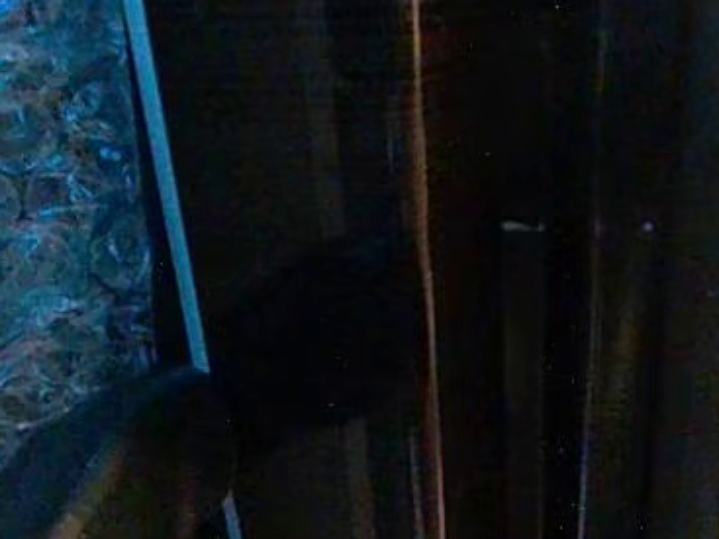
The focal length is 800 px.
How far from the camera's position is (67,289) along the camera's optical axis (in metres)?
0.102

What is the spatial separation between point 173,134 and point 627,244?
2.24 inches

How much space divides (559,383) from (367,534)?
3.4cm

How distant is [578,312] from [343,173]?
0.038 meters

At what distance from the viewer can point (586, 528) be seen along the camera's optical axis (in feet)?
0.385

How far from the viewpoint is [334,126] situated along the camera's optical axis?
88 mm

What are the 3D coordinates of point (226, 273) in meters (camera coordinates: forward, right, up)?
(0.095, -0.016, -0.001)

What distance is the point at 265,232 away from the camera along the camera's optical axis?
0.093 meters

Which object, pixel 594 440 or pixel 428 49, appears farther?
pixel 594 440

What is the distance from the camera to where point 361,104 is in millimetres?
87

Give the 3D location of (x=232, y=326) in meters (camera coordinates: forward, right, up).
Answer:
(0.097, -0.015, -0.007)

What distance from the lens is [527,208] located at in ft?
0.332

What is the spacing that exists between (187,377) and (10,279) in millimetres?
25

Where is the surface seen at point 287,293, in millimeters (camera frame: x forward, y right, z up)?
(95, -9, -3)

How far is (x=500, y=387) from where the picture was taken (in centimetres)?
11.1

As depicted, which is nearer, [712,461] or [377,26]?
[377,26]

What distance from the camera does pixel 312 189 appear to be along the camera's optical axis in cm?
9.1

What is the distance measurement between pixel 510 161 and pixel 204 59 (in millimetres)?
38

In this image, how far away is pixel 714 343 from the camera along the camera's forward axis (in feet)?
0.332
